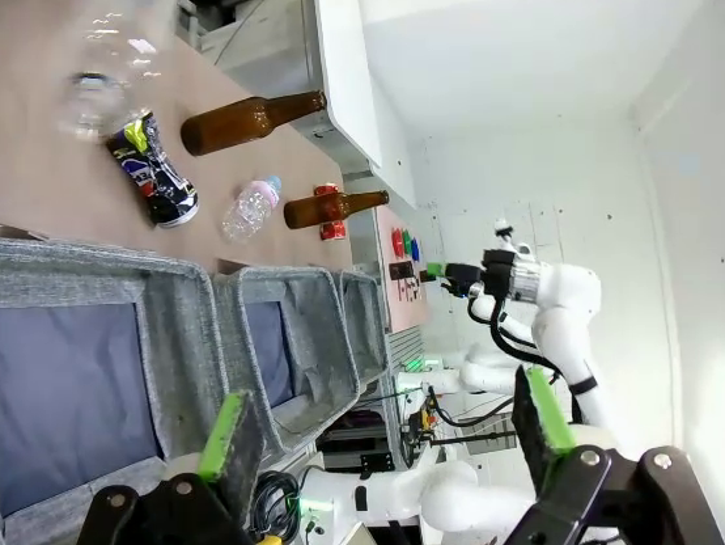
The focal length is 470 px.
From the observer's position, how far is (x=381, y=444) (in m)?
2.20

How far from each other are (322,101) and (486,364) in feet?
5.55

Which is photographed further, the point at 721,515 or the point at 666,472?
the point at 721,515

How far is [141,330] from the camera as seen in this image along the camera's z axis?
0.45 m

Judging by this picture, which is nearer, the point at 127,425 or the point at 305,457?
the point at 127,425

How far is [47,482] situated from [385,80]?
2.61m

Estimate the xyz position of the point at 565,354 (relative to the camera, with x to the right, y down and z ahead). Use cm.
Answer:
(35.6, 14.4, 77.4)

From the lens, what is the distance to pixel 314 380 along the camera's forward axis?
77.2cm

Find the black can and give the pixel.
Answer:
[153, 172]

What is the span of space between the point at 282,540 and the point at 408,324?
1600mm

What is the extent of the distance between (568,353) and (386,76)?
212.0 centimetres

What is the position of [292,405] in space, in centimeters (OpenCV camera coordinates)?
(-10.8, 20.5, 71.0)

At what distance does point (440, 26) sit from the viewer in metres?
1.97

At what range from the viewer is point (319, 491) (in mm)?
968

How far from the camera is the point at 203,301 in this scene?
0.46 metres

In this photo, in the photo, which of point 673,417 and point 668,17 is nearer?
point 668,17

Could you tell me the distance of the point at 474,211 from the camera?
361.0cm

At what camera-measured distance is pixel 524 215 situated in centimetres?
348.2
